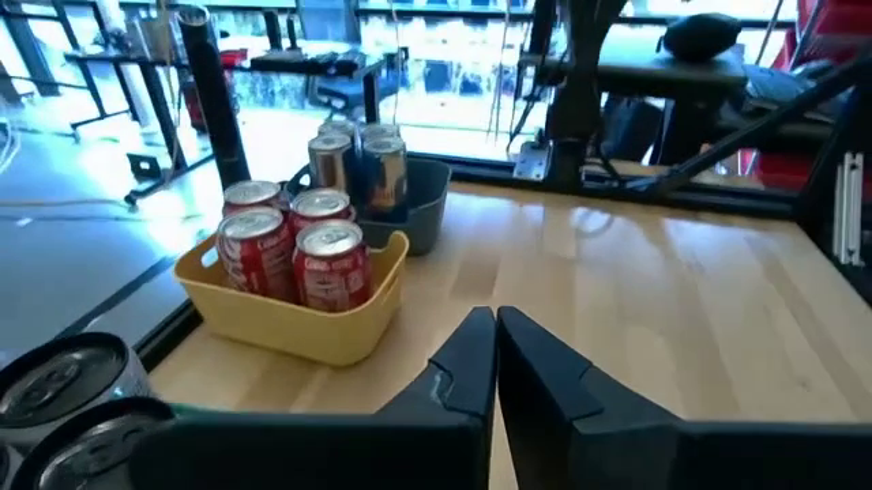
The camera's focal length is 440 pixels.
Using a heat-style depth colormap where near is light and far is dark, would the red soda can at column 331, row 257 or the silver-grey soda can at column 79, row 372 be the lighter patch? Answer the silver-grey soda can at column 79, row 372 or the red soda can at column 331, row 257. -> the silver-grey soda can
If the rule is 'grab the silver-grey soda can at column 79, row 372 unless it is closer to the camera than the red soda can at column 331, row 257', should the silver-grey soda can at column 79, row 372 be grabbed? -> no
Suppose I rotate this shot 90° counterclockwise to make it portrait. Will the silver-grey soda can at column 79, row 372 sit lower or higher in the frame than the red soda can at column 331, row 257? -> lower
If the items were numbered upward starting from the bottom of the picture, which of the red Coke can at column 250, row 192 or the silver-grey soda can at column 79, row 372 gets the smaller number? -> the silver-grey soda can
Held up as a printed transparency and seen from its reverse side, which side of the silver-grey soda can at column 79, row 372 would the red soda can at column 331, row 257 be on, left or right? -> left
